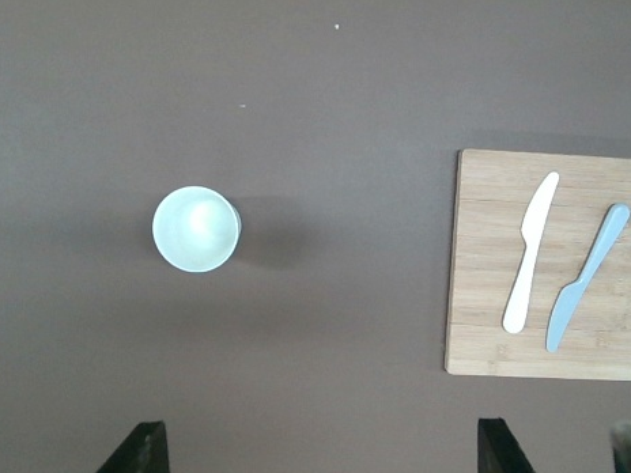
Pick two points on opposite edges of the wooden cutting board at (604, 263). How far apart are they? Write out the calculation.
Physical span ≈ 23.7 cm
Edge pixels: (597, 378), (611, 157)
Span in pixels = √((611 - 597)² + (378 - 157)²) = 221 px
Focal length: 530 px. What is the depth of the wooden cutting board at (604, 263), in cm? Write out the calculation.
Distance = focal length · physical span / span in pixels = 530 · 23.7 / 221 = 56.8 cm
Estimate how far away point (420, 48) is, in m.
0.545
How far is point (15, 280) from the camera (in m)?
0.542
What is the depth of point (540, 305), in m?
0.556
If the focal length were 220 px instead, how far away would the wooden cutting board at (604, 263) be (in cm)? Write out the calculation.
Distance = focal length · physical span / span in pixels = 220 · 23.7 / 221 = 23.6 cm
